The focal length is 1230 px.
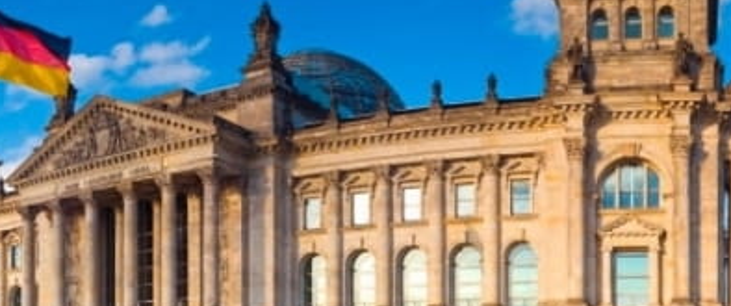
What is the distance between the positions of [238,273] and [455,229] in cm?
1337

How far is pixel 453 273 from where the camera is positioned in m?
69.1

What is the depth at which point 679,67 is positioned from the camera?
208 feet

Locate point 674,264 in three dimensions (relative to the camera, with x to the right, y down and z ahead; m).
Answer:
(15.17, 5.51, 62.78)

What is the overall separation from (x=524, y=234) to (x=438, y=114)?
8.06 metres

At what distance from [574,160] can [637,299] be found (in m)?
7.77

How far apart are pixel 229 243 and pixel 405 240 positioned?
433 inches

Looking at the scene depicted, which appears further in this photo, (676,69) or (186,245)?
(186,245)

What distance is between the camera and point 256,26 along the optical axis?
74502 millimetres

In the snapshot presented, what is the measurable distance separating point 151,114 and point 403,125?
51.1 feet

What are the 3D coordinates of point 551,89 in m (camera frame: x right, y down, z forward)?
(9.65, -3.28, 65.72)

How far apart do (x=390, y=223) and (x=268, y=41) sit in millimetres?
13563

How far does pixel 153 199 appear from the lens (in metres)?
78.0

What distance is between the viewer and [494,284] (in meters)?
66.7

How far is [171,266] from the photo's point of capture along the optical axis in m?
74.7

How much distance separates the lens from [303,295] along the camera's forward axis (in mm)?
73216

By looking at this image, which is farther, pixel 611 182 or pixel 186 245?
pixel 186 245

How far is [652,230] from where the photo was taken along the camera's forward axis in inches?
2496

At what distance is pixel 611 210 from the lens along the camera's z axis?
212ft

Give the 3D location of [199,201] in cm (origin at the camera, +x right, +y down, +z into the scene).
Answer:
(-1013, 295, 7483)
